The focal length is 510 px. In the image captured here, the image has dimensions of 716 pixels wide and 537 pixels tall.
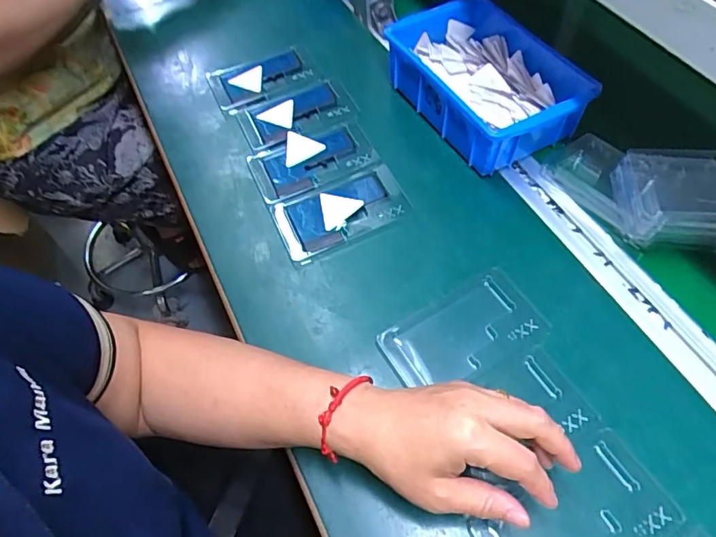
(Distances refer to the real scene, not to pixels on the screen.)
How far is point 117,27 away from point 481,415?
0.714 meters

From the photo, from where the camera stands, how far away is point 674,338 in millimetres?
425

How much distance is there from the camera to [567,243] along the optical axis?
0.480 metres

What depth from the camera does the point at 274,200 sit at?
51.9 cm

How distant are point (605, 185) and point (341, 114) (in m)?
0.287

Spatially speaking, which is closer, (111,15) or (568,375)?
(568,375)

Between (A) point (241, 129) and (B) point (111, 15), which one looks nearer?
(A) point (241, 129)

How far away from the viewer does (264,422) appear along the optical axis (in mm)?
351

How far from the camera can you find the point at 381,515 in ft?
1.199

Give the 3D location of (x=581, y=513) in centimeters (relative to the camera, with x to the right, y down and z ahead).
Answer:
(15.5, 17.0, 35.5)

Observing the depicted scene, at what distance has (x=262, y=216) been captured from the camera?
50.5 cm

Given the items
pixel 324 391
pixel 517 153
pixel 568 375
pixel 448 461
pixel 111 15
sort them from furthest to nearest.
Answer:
pixel 111 15 > pixel 517 153 > pixel 568 375 > pixel 324 391 > pixel 448 461

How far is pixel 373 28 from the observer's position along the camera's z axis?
65.3cm

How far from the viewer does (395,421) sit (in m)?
0.320

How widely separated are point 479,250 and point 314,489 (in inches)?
9.61

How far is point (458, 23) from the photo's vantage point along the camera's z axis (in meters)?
0.586

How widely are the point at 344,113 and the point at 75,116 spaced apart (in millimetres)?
478

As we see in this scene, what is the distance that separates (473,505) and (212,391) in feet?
0.627

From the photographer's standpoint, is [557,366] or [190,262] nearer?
[557,366]

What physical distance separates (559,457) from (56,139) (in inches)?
31.36

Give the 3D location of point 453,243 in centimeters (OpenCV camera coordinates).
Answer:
(8.8, -2.3, 47.2)

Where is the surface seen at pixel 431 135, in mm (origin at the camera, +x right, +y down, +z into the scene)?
(80, -144, 555)

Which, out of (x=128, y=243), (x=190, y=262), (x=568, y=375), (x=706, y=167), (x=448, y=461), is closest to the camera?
(x=448, y=461)
